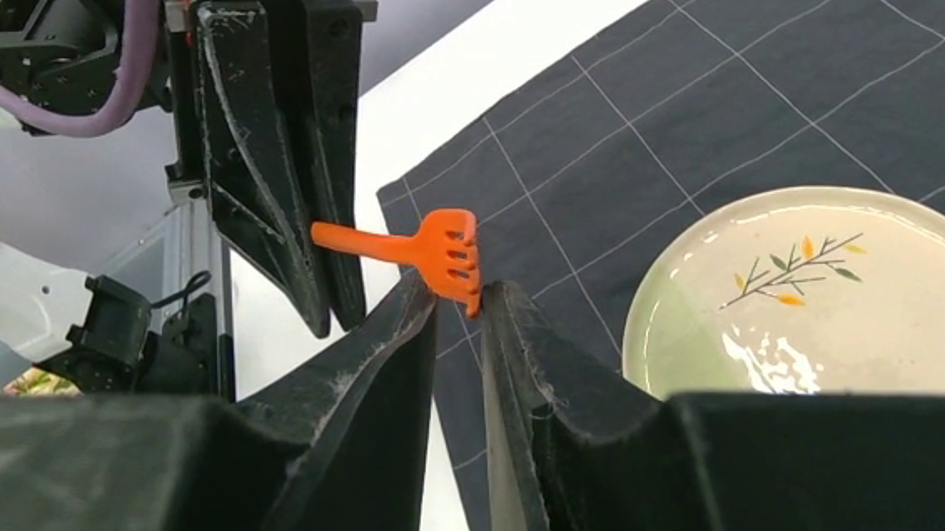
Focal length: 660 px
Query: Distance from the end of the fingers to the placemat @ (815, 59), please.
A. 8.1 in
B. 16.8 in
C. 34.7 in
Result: B
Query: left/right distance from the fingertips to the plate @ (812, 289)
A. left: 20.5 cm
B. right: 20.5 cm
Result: B
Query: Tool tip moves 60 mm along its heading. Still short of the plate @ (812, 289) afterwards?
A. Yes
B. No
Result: A
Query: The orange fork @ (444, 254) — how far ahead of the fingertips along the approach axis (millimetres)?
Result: 19 mm
